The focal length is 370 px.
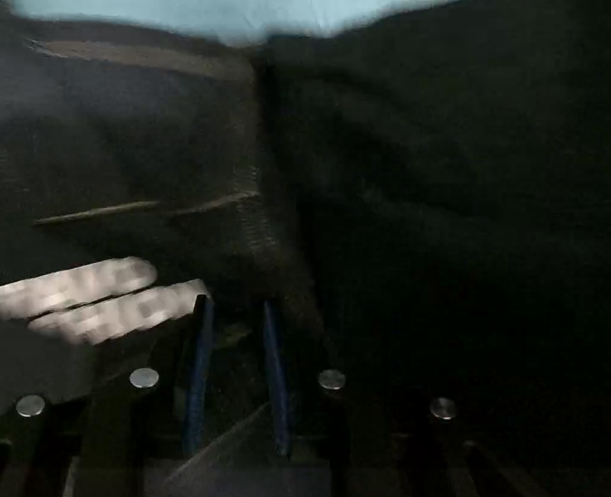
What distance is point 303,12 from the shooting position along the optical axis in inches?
8.04

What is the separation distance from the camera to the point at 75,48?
5.12 inches

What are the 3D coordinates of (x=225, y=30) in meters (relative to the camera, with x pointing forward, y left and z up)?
(0.179, 0.041, 0.122)

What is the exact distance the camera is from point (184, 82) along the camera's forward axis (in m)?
0.155

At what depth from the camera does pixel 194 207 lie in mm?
151

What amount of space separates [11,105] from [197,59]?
0.093m

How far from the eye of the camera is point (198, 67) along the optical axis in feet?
0.523

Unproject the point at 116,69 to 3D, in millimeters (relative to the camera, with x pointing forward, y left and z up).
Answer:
(140, 85, 82)

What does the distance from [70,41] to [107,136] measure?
2.23 inches

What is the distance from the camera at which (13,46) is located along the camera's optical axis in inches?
4.33

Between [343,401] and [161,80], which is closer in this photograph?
[343,401]

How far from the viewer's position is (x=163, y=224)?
144mm

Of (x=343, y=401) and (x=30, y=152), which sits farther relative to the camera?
(x=30, y=152)

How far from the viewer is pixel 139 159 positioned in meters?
0.143

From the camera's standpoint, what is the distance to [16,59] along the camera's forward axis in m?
0.111

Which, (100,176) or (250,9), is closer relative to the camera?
(100,176)

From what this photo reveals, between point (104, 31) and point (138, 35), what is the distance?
0.060ft

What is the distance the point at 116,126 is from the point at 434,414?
156mm

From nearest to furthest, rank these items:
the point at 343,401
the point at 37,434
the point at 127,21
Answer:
the point at 37,434, the point at 343,401, the point at 127,21

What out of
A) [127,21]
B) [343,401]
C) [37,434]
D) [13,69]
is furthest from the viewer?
[127,21]

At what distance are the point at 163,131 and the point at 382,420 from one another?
0.463 ft

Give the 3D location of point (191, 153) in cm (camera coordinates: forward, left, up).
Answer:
(15.4, 5.0, 4.2)
